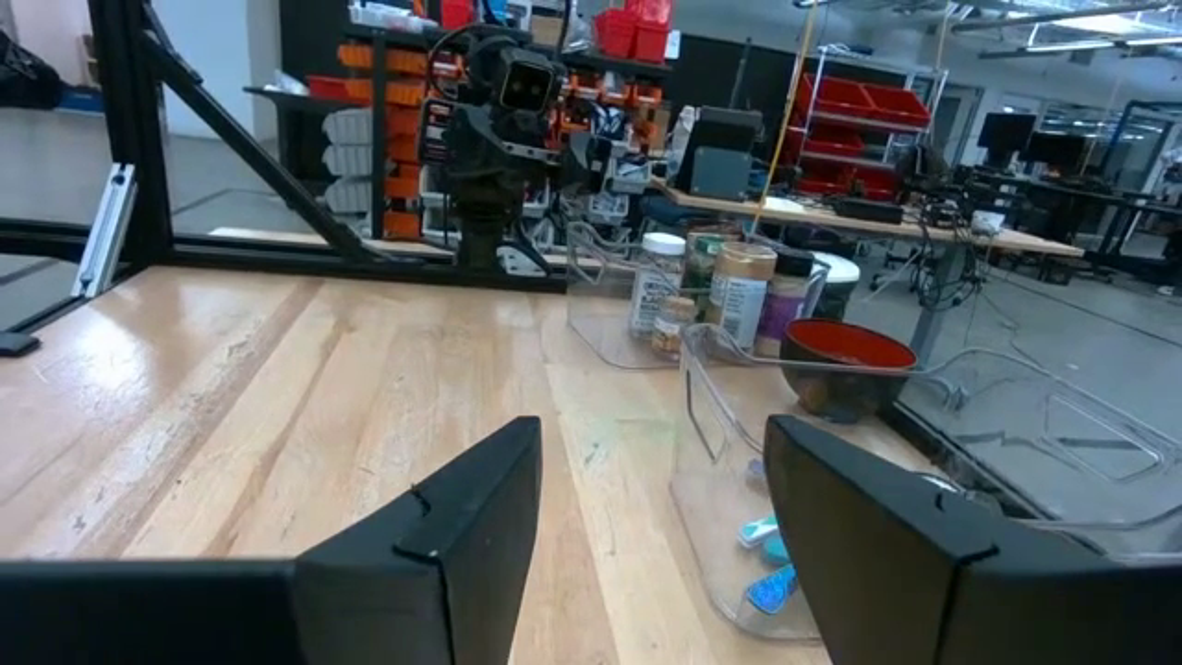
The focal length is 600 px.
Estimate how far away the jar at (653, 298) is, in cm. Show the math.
Actual size ≈ 10.2 cm
Endpoints: (646, 335), (666, 236)
Size in the image = √((666 - 646)² + (335 - 236)²) = 101 px
Distance from the camera = focal length · actual size / size in the image = 600 · 10.2 / 101 = 60.6 cm
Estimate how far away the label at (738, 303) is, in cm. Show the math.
Actual size ≈ 6.0 cm
Endpoints: (734, 337), (741, 279)
Size in the image = √((741 - 734)² + (337 - 279)²) = 58 px
Distance from the camera = focal length · actual size / size in the image = 600 · 6.0 / 58 = 62.1 cm
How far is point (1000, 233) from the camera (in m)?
2.570
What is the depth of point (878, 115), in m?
4.075
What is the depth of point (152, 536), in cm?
30.3
